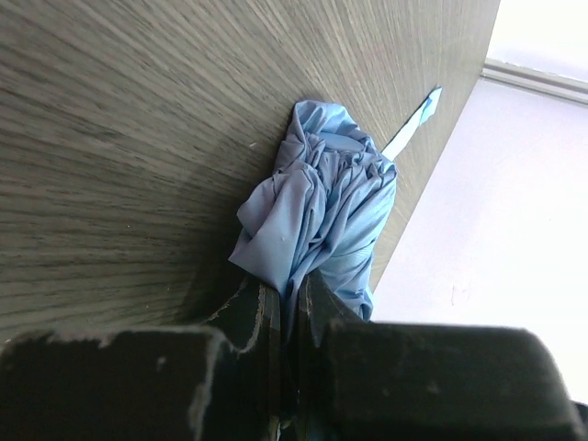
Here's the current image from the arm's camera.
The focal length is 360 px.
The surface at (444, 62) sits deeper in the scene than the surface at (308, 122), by 20.1 cm.
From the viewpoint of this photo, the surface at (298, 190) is 11.8 cm away.
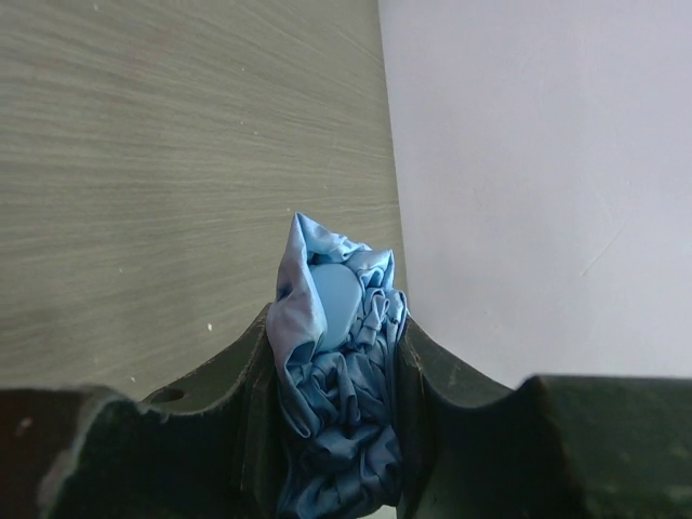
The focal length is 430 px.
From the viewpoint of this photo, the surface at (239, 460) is 7.1 cm away.
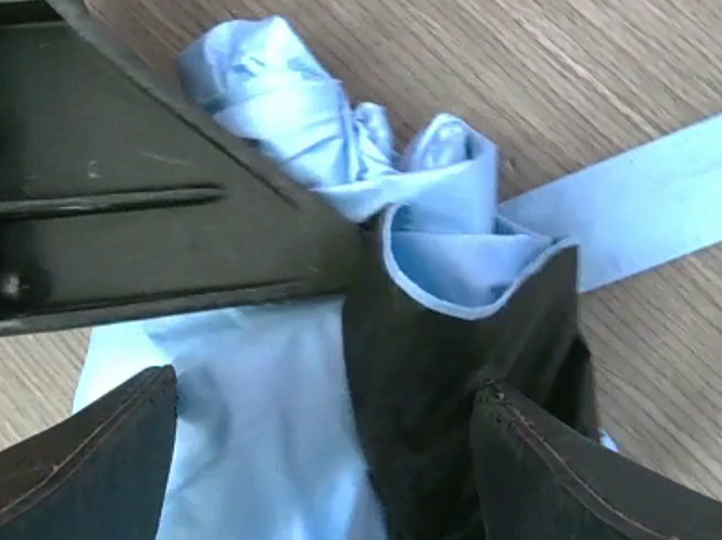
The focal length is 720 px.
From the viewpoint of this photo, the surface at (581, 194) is 19.5 cm away.
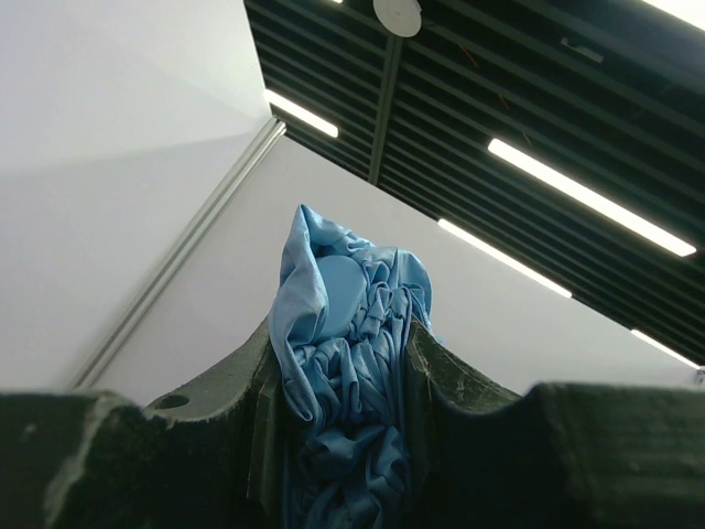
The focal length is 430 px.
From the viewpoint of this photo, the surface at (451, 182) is 257.0 cm away.
